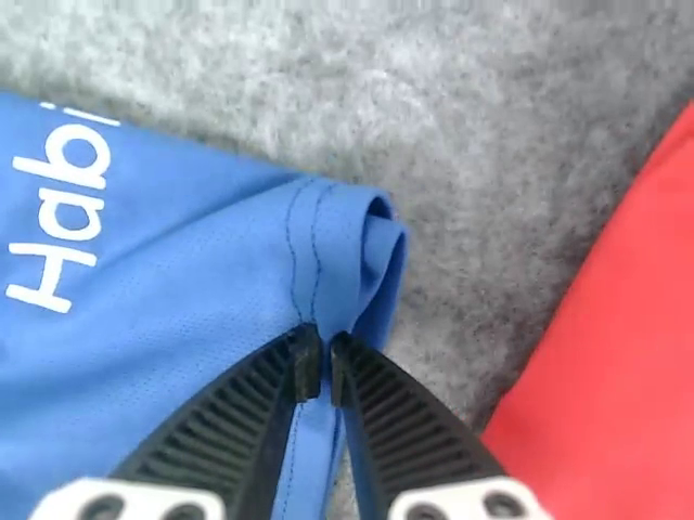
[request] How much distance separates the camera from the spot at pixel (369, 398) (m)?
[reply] 0.103 m
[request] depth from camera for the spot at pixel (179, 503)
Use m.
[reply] 0.069 m
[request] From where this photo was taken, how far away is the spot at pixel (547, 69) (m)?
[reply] 0.128 m
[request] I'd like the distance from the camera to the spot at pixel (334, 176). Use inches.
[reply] 5.2 in
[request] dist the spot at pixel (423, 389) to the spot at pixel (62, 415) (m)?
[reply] 0.098 m
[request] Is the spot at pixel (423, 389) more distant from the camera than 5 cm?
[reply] yes
